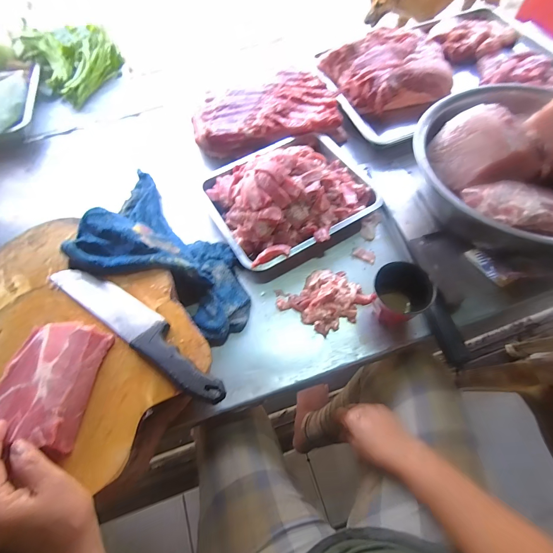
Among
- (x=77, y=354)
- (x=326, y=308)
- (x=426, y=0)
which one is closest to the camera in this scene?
(x=77, y=354)

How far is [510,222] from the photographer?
47.6 centimetres

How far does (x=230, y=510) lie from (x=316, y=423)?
0.360 m

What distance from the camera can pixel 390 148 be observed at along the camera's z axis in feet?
2.350

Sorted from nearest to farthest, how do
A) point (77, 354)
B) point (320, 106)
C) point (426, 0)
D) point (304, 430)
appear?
point (77, 354), point (320, 106), point (304, 430), point (426, 0)

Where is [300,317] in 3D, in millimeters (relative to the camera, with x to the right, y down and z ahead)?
(41, 69, 525)

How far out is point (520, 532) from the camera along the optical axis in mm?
324

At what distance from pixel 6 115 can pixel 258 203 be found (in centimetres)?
66.0

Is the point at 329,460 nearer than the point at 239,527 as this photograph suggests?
No

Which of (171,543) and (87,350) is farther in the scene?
(171,543)

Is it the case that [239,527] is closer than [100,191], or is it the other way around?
[239,527]

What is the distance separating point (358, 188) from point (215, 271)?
12.77 inches

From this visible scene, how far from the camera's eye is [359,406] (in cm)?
49.2

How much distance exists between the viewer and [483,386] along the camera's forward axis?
78.9 centimetres

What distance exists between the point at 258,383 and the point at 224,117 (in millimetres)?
568

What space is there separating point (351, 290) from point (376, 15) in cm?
185.9

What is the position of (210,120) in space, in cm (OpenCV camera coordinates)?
(-14.7, -34.4, 68.6)

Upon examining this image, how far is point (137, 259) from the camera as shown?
1.524 feet

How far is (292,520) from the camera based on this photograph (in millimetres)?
423

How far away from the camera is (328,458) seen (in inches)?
38.43

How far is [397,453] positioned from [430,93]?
2.546 ft

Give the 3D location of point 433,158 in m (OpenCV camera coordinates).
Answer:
(0.285, -0.215, 0.566)

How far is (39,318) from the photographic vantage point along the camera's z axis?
1.422 ft
